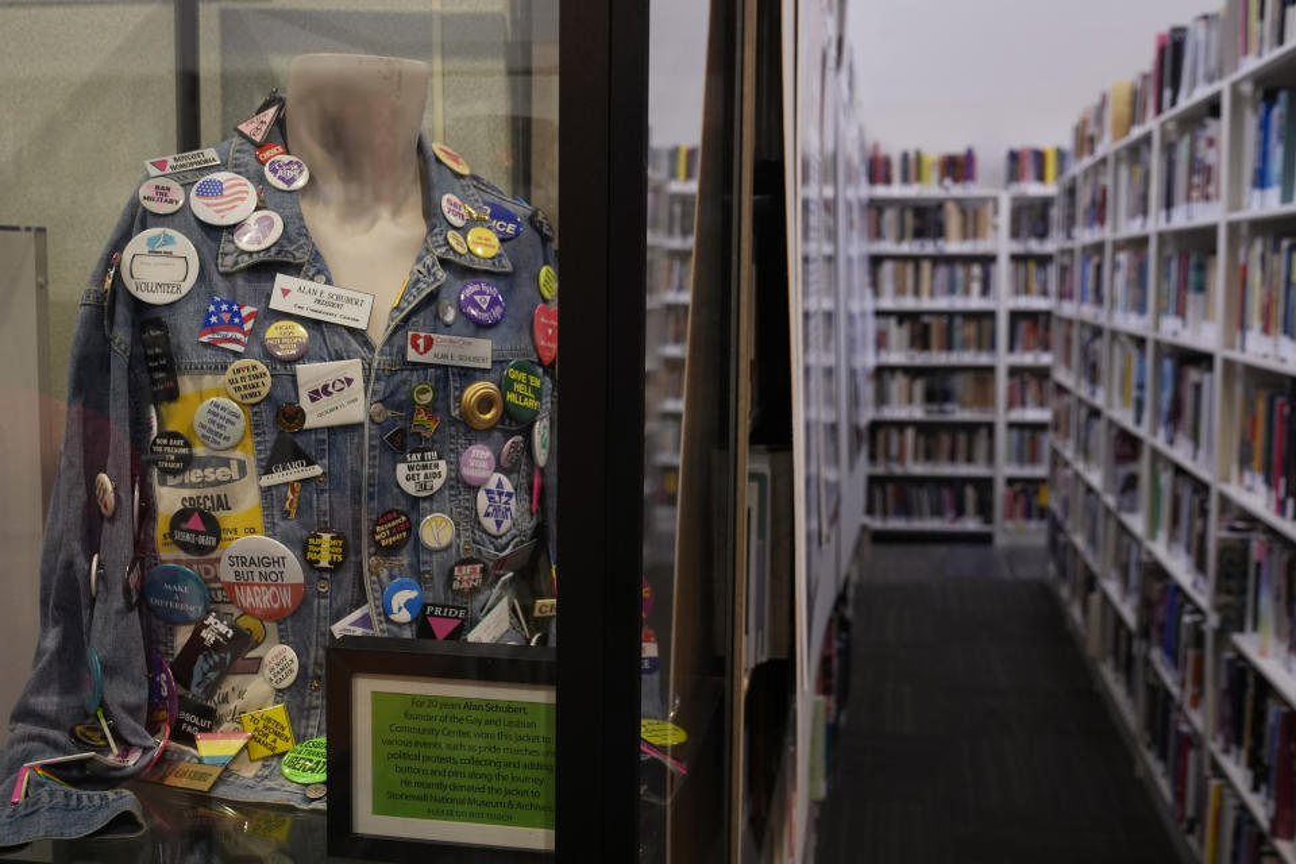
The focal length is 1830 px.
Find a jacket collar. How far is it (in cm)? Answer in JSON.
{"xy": [297, 224], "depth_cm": 151.4}
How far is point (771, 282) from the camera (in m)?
2.24
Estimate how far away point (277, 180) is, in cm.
151.8
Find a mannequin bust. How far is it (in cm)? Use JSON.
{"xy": [361, 168], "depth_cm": 151.5}
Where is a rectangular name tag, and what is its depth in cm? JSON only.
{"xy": [321, 301], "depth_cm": 151.2}
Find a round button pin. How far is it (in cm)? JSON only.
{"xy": [262, 578], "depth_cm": 154.3}
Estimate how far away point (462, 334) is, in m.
1.53
